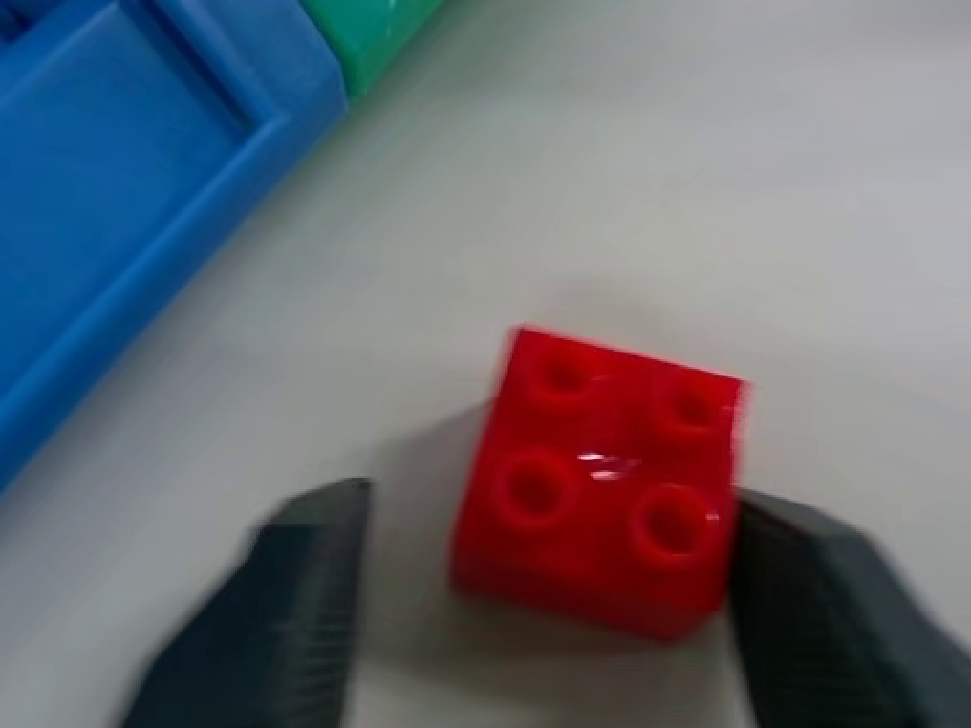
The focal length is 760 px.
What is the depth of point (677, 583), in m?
0.090
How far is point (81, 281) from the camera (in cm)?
8.6
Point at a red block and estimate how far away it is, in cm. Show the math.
Pixel: (597, 514)
Opposite edges: (477, 455), (735, 518)
Size in the image = √((735 − 477)² + (518 − 455)²) = 266 px
Physical size ≈ 3.3 cm
Distance = focal length × physical size / size in the image = 760 × 3.3 / 266 = 9.4 cm
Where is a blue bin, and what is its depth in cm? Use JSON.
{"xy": [75, 151], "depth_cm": 8.4}
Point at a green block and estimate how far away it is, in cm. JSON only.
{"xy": [367, 33], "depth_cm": 11.3}
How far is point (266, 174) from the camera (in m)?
0.102
